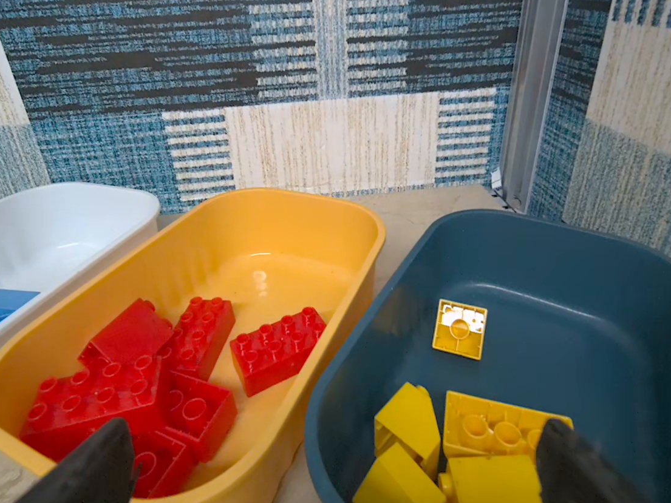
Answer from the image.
The picture puts the spot at pixel (244,318) at a depth of 32.7 centimeters.
The direct distance between the spot at pixel (244,318) and the spot at pixel (586,275) works out to 25.7 centimeters.
As far as I can tell, the spot at pixel (348,470) is 22.4 centimeters from the camera.
